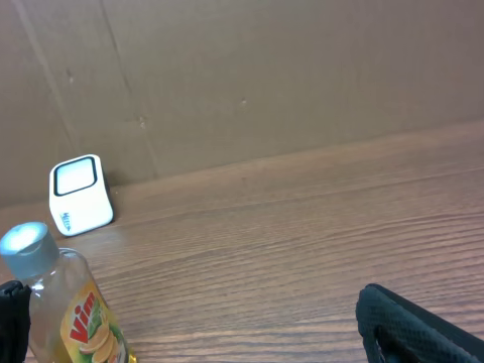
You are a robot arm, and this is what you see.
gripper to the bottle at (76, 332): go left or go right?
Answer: left
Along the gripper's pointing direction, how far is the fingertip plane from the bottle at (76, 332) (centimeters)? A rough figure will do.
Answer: 9
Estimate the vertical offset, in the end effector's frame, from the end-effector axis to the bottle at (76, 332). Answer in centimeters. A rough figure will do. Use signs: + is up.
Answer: -11
